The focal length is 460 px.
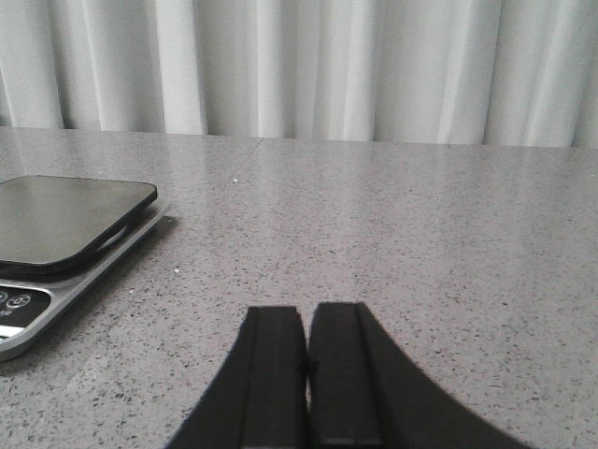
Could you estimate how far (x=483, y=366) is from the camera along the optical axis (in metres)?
0.250

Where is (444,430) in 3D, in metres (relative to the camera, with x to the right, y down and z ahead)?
(0.020, 0.029, 0.063)

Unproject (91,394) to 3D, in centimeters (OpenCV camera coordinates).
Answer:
(-10.1, 8.9, 23.0)

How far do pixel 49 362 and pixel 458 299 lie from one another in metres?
0.249

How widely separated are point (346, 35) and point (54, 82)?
45.9cm

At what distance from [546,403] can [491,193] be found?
1.008 ft

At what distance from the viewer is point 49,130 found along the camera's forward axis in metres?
0.724

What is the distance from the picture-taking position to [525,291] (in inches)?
12.53

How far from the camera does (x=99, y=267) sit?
29.9 centimetres

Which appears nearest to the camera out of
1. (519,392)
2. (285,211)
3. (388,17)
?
(519,392)

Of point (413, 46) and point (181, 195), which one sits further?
point (413, 46)

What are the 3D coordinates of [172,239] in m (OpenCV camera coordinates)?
(-0.104, 0.022, 0.387)

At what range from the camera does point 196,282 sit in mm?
326

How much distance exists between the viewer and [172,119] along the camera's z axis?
28.71 inches

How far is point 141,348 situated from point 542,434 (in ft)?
0.678

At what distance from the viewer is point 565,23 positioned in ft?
1.965

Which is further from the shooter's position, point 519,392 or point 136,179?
point 136,179

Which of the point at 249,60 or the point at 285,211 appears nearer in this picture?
the point at 285,211

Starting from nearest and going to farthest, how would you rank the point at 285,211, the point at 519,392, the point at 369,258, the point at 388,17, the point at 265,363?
1. the point at 265,363
2. the point at 519,392
3. the point at 369,258
4. the point at 285,211
5. the point at 388,17

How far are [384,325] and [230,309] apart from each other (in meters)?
0.098

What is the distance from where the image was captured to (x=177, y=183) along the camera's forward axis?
50.9 cm

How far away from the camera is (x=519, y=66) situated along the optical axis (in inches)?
25.40

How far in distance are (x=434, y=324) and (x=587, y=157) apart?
1.604ft
